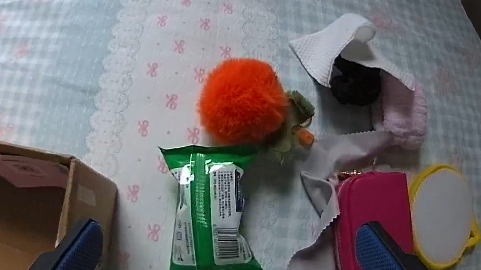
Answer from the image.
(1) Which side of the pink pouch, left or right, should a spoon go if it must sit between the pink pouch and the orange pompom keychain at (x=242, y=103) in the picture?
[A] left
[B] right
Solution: A
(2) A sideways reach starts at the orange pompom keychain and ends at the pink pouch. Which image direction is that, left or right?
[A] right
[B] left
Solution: A
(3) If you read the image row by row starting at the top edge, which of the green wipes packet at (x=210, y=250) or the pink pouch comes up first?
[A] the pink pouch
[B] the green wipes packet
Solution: A
